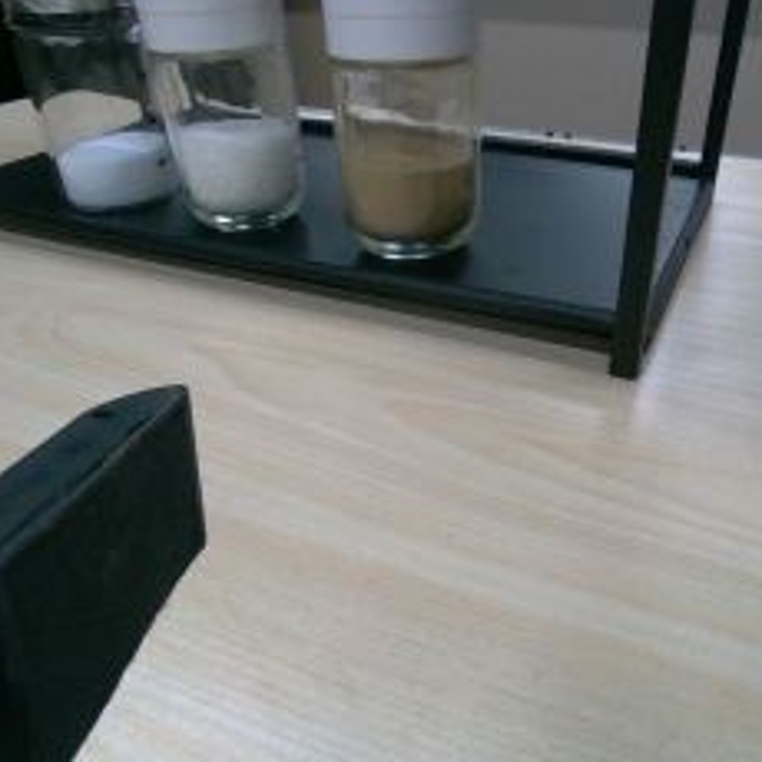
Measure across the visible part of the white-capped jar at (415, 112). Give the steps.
Real size ≈ 5.4 cm
Opposite edges: (336, 112), (475, 112)
Size in the image = 475 - 336 = 139 px
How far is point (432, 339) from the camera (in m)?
0.278
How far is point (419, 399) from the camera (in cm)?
24.5
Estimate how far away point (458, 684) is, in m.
0.154
